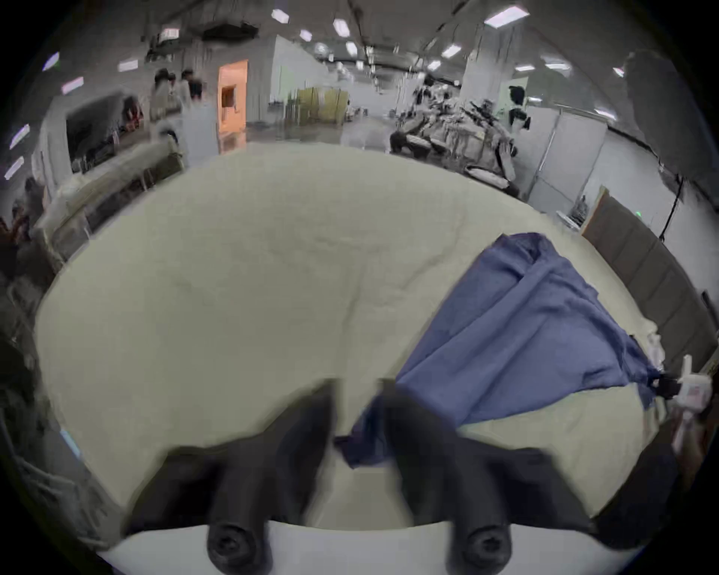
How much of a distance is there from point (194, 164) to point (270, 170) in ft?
6.903

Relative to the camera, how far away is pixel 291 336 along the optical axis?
0.179 meters

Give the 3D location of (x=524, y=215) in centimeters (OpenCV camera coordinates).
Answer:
(62.7, -27.7, 62.4)

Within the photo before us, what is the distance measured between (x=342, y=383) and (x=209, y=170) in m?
0.725

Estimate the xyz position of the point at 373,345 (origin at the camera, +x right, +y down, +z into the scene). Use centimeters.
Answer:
(1.2, 5.1, 18.4)

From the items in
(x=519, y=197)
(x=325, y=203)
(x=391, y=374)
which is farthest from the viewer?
(x=519, y=197)

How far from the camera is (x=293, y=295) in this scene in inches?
8.27

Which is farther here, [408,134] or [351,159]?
[408,134]

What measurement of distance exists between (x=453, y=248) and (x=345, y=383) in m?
0.267

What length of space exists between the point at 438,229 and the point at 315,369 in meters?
0.312

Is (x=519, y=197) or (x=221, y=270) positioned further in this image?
(x=519, y=197)

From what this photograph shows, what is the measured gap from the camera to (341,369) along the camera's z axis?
16.5cm

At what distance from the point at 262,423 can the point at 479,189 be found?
0.946 metres

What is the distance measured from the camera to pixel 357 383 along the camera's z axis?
0.159m

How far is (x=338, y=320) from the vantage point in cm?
19.8

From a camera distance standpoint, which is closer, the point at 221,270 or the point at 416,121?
the point at 221,270

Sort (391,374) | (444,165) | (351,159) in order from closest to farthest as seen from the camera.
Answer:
(391,374)
(351,159)
(444,165)

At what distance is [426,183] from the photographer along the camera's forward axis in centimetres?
56.0

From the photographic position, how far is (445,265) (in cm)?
28.1

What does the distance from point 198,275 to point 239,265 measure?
0.180 feet

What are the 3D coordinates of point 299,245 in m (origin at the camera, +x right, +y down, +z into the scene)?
(-0.079, -0.057, 0.268)

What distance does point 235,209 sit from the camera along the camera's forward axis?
32.2cm

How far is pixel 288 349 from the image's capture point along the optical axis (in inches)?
6.72
